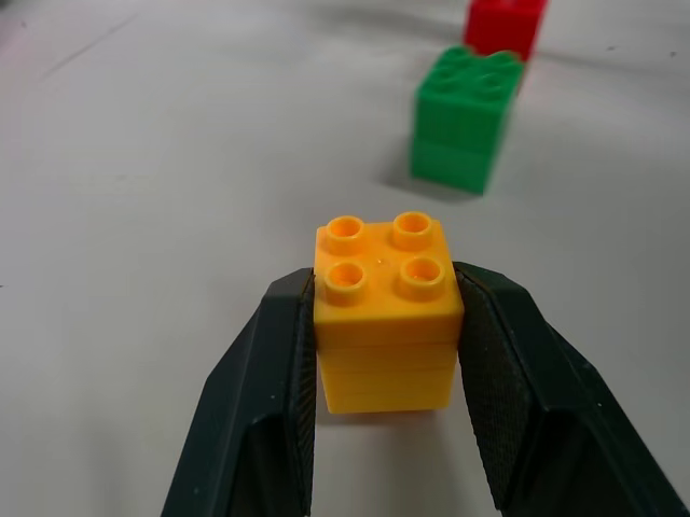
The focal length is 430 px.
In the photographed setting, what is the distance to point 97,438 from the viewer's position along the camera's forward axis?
0.114m

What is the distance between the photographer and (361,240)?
9.8cm

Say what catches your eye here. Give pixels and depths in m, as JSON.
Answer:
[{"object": "yellow cube", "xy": [387, 326], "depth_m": 0.085}]

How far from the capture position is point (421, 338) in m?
0.088

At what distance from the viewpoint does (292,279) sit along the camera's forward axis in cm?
9.1

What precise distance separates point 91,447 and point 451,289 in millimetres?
103

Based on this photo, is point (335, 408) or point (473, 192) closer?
point (335, 408)

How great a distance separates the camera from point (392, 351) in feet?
0.298

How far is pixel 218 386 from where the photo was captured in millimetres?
65

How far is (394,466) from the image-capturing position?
3.77 inches

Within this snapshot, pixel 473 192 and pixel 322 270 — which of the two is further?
pixel 473 192

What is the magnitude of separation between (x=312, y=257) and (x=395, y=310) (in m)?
0.069

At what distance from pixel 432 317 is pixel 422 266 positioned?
1.2 cm

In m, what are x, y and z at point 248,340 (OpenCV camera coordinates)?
(-0.016, 0.014, 0.071)

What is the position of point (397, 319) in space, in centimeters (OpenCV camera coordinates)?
(1.0, 1.2, 8.4)

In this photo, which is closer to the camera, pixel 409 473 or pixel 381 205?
pixel 409 473

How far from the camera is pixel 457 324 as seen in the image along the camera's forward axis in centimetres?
8.6
